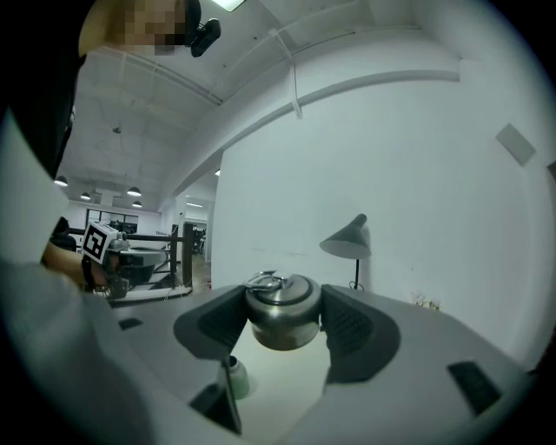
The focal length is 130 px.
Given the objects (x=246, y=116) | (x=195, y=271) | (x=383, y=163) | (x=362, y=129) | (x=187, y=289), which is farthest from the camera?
(x=195, y=271)

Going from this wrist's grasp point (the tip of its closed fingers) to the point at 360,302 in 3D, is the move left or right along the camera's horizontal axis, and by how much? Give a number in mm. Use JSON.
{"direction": "right", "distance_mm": 46}

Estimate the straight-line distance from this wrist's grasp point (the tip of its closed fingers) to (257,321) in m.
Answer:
0.04

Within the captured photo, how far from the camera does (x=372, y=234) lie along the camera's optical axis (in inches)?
20.25

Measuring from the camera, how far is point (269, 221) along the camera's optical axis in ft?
2.82

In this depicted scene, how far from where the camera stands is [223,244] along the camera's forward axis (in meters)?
1.16

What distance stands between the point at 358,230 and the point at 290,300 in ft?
1.19

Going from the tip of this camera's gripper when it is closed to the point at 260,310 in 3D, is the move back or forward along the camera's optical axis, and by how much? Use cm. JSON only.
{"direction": "back", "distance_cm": 3.5}

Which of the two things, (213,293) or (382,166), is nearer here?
(213,293)

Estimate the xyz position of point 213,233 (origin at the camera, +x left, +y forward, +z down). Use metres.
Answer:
(0.740, 1.298, 0.119)

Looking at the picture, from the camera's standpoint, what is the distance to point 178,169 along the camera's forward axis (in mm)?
2969

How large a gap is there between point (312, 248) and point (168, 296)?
7.488 ft

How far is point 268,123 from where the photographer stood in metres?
1.02

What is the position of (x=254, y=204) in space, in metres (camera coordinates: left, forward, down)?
(0.216, 0.970, -0.132)

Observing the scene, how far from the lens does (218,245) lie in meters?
1.21

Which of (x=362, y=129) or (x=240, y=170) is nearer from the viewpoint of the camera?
(x=362, y=129)

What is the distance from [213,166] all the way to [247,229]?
1525 mm

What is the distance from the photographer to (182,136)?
2.80 meters

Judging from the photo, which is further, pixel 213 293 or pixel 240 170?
pixel 240 170

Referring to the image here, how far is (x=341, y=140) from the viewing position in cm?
63.5

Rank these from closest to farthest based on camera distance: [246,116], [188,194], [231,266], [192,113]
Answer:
[231,266]
[246,116]
[192,113]
[188,194]

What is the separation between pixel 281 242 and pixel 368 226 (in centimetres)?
47.9

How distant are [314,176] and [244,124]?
41.94 inches

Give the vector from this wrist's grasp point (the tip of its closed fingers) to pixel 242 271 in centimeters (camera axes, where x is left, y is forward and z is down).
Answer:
(30.3, 85.1, 33.1)

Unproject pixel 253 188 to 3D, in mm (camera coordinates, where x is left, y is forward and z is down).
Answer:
(232, 1001, -269)

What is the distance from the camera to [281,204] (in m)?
0.82

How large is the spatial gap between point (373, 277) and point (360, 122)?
0.82 meters
